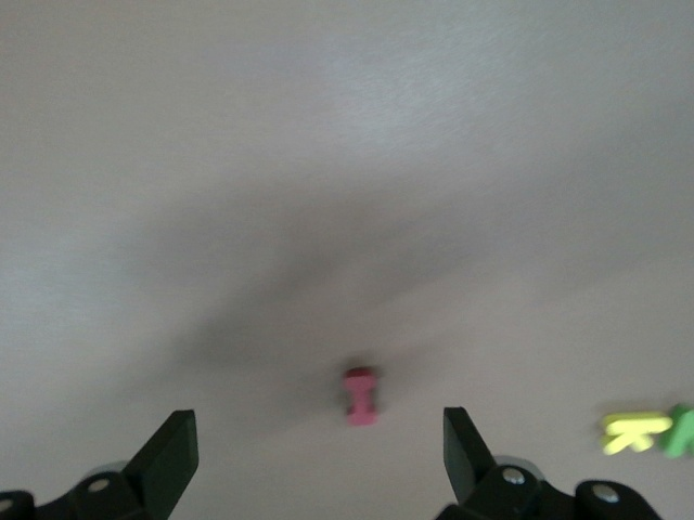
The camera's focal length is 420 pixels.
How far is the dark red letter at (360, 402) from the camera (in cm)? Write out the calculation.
Physical size ~ 3.3 cm
Endpoints: (360, 367), (360, 425)
Apparent size = 425 - 367 = 58 px
Depth = focal length * physical size / apparent size = 420 * 3.3 / 58 = 23.9 cm
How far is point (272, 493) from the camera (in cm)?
24.8
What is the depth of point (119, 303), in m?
0.22
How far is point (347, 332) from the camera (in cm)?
22.7
